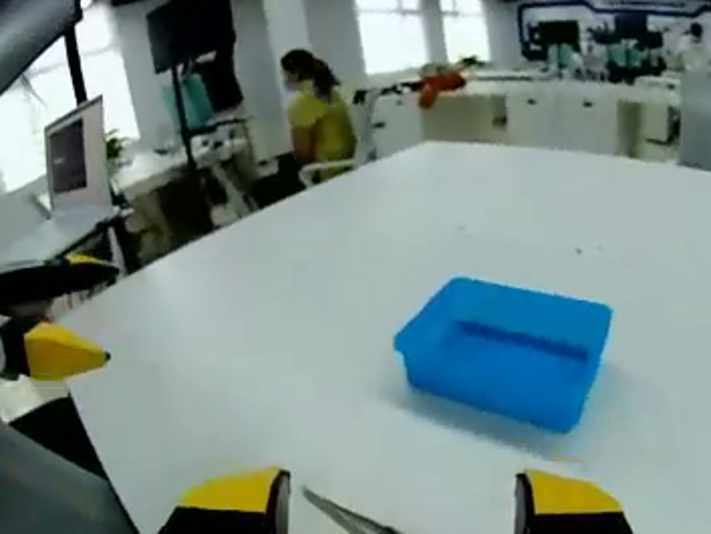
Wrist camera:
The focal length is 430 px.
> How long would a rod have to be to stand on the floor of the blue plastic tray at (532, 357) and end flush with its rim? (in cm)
about 4.9 centimeters
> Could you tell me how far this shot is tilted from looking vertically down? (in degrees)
about 63 deg
